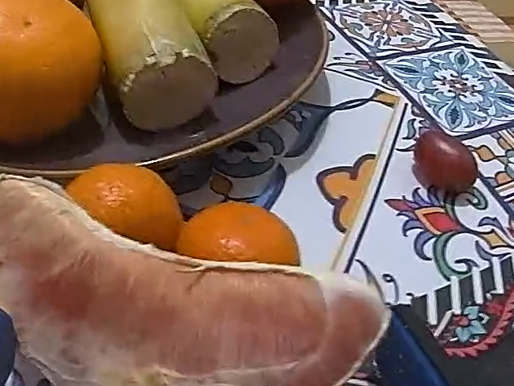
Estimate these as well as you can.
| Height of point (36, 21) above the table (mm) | 58 |
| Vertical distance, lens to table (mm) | 124 |
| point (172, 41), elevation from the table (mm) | 46 |
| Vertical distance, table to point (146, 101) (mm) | 28 |
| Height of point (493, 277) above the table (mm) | 0 |
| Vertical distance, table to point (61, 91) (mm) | 38 |
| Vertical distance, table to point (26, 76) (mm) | 47 |
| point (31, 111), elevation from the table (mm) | 35 |
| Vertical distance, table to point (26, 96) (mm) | 41 |
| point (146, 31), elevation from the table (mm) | 47 |
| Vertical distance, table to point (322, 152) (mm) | 0 |
